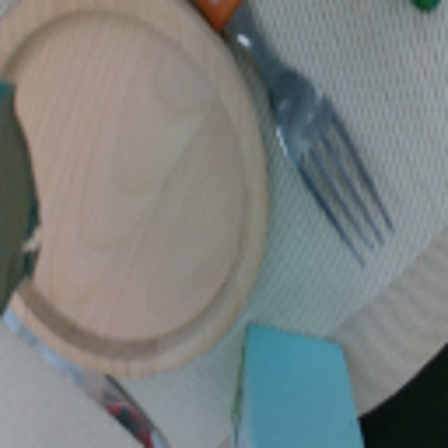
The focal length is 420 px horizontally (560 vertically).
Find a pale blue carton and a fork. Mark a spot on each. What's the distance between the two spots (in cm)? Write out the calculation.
Pale blue carton: pixel (295, 390), depth: about 18.0 cm
Fork: pixel (316, 141), depth: about 16.7 cm
Gap across the image: about 7.7 cm
Depth gap = 18.0 - 16.7 = 1.3 cm
Distance = sqrt(gap across the image^2 + depth gap^2) = sqrt(7.7^2 + 1.3^2) = 7.8 cm
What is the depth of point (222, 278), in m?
0.182
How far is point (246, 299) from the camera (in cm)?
17.9
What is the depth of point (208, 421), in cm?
22.4
